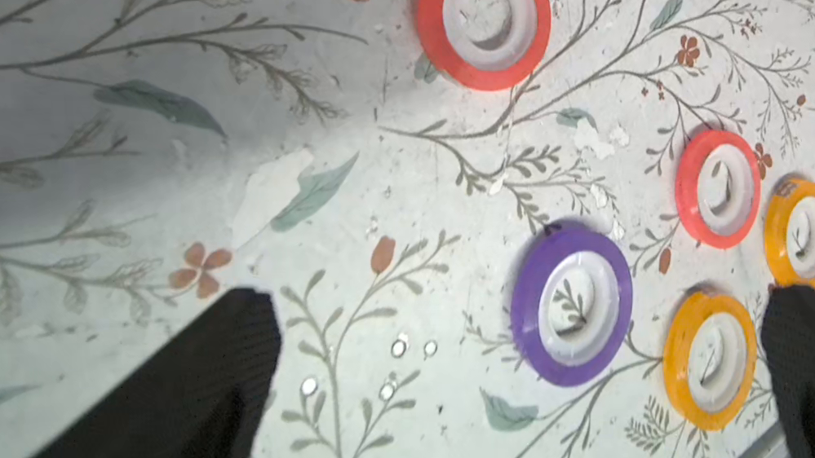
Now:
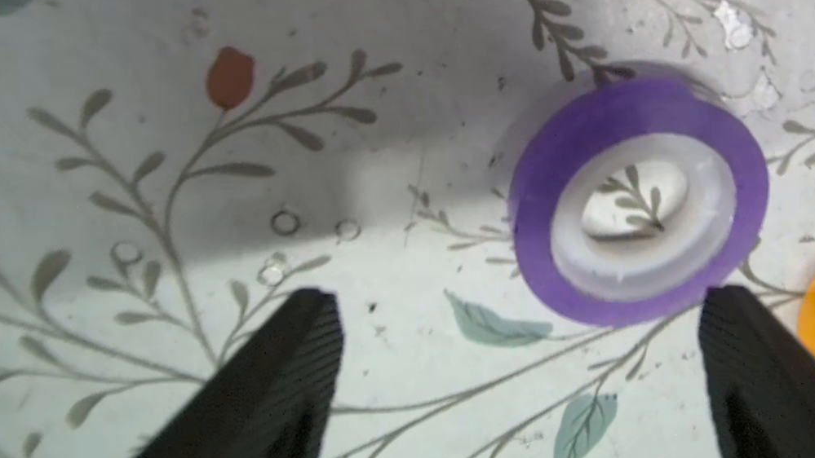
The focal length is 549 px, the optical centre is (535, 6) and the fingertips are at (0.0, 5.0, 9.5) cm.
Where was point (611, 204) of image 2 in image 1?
[559, 308]
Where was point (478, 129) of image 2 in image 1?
[495, 268]
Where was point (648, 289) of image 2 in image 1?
[587, 357]
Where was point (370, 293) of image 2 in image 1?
[439, 397]
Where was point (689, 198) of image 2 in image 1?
[596, 297]
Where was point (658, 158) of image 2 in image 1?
[579, 271]
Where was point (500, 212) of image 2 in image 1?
[507, 322]
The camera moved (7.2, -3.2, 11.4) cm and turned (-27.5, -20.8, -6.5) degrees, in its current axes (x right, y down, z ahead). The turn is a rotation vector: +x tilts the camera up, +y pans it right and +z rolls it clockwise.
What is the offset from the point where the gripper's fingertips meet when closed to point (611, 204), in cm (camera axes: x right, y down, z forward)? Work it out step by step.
Same point in image 1: (559, 308)
Lens distortion: small, but non-square pixels can throw off triangulation
Depth ~ 11.5 cm
Right of the camera ~ 1.6 cm
Down from the camera ~ 3.9 cm
Offset = (right, down, depth) - fingertips = (1.6, 3.9, 11.5) - (0.0, 5.0, 9.5) = (1.6, -1.1, 2.0) cm
Would closing now pinch that exact spot? no
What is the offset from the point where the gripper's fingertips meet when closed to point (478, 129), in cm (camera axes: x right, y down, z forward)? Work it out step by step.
Same point in image 1: (495, 268)
Lens distortion: small
Corrected for the turn = (495, 268) rotated by (27.5, 20.8, 6.5) degrees = (683, -6)
Parallax in x = 683 - 478 = 205 px
Pixels from centre = 683 - 535 = 148 px
Depth = (focal length * move right - pixels from centre * move ahead) / parallax = (549 * 7.2 - 148 * 11.4) / 205 = (3952.8 - 1687.2) / 205 = 2265.6 / 205 = 11.1 cm
Right of the camera ~ -1.1 cm
Down from the camera ~ 2.3 cm
Offset = (right, down, depth) - fingertips = (-1.1, 2.3, 11.1) - (0.0, 5.0, 9.5) = (-1.1, -2.7, 1.6) cm
Would closing now pinch that exact spot? no
